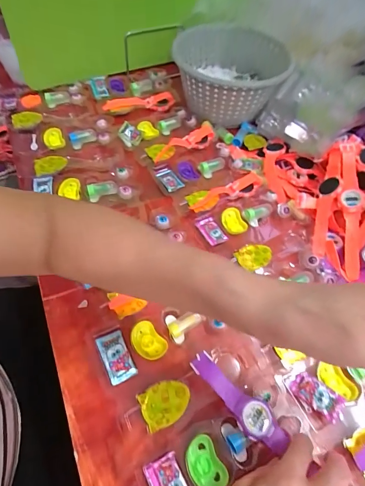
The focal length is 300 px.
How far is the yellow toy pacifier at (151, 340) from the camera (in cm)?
35.2
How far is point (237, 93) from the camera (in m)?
0.570
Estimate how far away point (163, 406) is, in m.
0.314
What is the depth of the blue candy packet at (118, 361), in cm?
34.2
